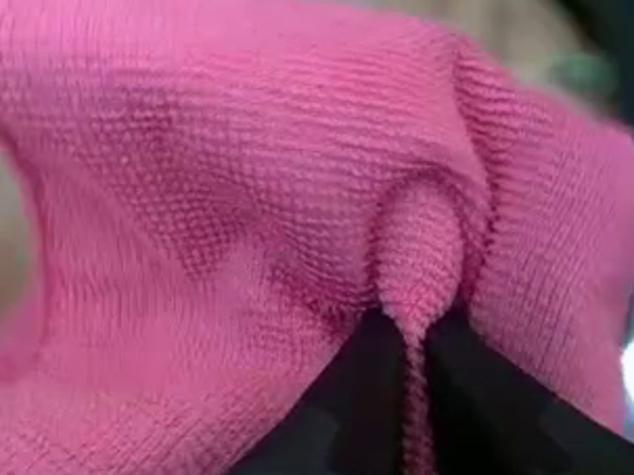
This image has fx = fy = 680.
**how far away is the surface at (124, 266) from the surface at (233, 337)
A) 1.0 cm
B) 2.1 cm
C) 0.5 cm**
B

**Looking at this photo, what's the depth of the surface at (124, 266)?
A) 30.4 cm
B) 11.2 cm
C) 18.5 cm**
B

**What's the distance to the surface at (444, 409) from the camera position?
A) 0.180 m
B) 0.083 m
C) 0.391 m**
B

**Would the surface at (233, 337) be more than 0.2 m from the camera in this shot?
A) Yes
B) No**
B

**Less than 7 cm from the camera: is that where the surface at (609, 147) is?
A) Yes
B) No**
B

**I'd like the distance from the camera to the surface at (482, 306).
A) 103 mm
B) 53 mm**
A

